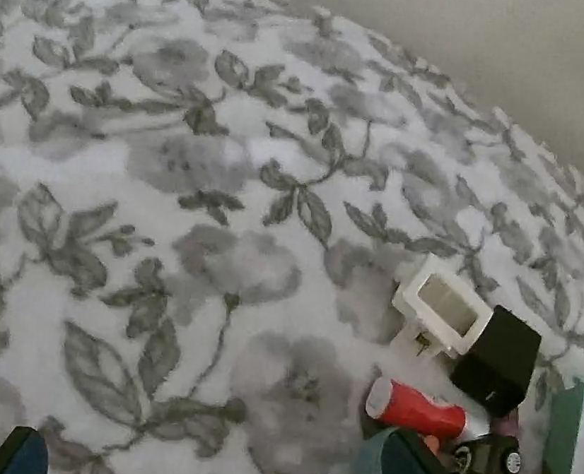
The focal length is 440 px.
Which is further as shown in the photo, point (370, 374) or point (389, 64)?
point (389, 64)

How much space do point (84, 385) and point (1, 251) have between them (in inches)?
3.47

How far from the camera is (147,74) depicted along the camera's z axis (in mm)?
296

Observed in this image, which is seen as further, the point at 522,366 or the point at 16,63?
the point at 16,63

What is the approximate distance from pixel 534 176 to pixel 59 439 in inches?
17.11

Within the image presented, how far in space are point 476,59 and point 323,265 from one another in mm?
347

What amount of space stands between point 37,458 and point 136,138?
20.2 centimetres

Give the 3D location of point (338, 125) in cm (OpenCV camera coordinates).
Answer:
(3.6, -8.3, 31.6)

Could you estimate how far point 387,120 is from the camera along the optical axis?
1.116ft

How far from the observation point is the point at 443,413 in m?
0.196

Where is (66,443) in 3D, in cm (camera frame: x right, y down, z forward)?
(-9.7, 8.9, 15.5)

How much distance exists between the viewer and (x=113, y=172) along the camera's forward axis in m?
0.232

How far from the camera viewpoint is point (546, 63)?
0.401 meters

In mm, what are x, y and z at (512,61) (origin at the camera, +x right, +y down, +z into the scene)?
(252, -203, 416)

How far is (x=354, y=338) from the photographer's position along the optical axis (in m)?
0.227

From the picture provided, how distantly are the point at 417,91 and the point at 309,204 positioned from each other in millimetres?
199

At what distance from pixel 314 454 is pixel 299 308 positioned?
0.249 feet

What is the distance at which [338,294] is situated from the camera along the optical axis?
239mm

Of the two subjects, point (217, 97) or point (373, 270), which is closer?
point (373, 270)

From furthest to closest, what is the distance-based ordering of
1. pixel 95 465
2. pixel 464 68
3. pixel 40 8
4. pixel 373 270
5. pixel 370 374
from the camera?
pixel 464 68 → pixel 40 8 → pixel 373 270 → pixel 370 374 → pixel 95 465

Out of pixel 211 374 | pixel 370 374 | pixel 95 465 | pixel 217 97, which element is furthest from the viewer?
pixel 217 97

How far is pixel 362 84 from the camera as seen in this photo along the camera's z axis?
35.9 centimetres

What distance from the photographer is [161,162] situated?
0.245 metres
